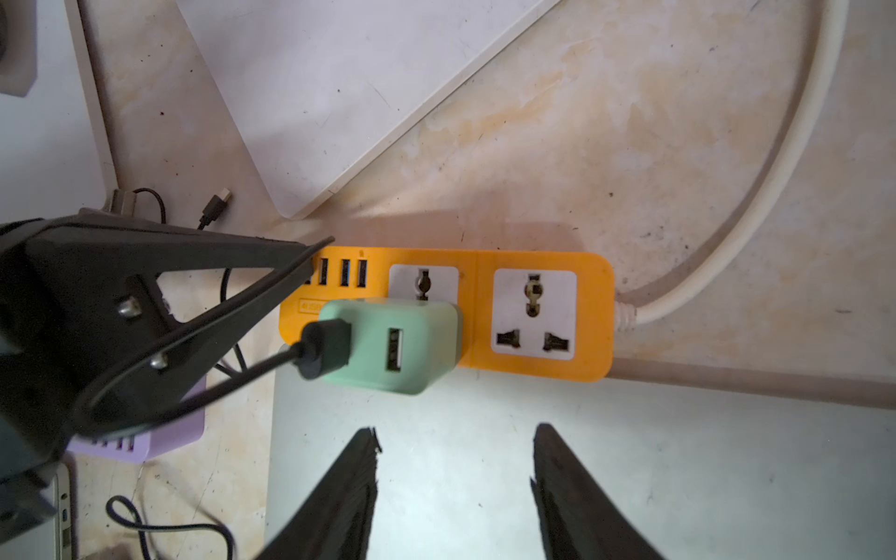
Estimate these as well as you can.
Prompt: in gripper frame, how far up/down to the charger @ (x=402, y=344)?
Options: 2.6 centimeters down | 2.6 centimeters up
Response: 2.6 centimeters up

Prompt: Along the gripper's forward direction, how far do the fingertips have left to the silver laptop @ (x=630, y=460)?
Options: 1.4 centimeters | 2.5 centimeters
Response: 2.5 centimeters

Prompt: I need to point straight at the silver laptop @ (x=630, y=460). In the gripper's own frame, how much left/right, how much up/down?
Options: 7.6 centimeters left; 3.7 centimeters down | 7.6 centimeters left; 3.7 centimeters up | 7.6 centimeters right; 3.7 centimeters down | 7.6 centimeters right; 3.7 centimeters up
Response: 7.6 centimeters right; 3.7 centimeters down

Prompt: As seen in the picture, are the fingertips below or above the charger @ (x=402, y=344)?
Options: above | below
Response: below

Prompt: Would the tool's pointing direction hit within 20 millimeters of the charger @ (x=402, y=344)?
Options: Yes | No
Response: No

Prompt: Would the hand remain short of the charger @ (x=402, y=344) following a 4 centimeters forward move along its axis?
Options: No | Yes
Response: No

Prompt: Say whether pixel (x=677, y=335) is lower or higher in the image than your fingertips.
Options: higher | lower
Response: higher

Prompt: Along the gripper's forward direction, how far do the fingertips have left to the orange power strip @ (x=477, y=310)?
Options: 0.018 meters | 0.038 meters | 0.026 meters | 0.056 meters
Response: 0.056 meters

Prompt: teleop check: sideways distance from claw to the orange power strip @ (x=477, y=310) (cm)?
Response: 1.1 centimeters right.

